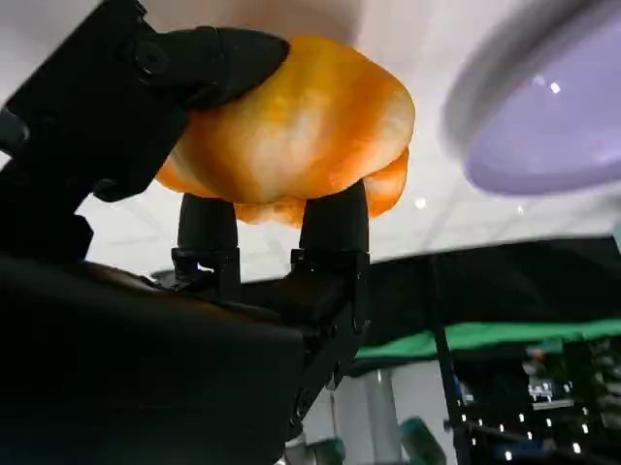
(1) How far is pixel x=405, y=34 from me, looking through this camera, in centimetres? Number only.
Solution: 17.4
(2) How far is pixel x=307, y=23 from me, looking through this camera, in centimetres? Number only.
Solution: 16.8
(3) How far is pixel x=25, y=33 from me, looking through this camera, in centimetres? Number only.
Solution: 16.7
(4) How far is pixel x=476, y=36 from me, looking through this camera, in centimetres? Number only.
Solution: 17.5
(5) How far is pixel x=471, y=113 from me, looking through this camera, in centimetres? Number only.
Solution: 22.0
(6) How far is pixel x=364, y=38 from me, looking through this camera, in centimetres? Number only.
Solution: 17.5
